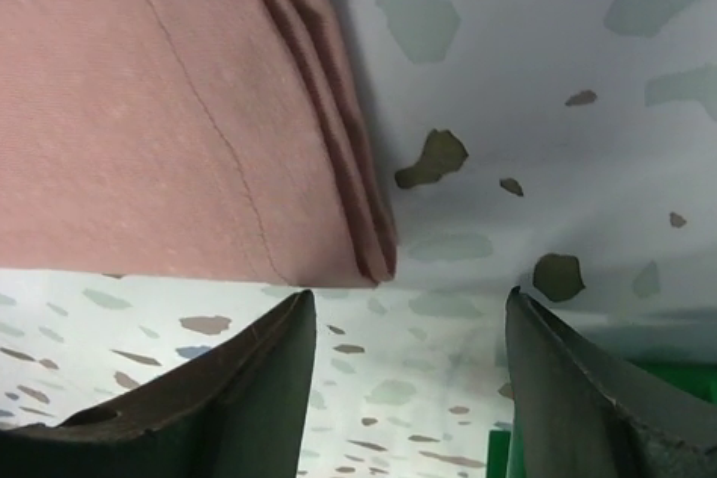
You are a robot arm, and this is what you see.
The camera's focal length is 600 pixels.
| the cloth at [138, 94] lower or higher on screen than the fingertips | Higher. |
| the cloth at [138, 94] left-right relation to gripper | Left. |
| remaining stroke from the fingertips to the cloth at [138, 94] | 11mm. |
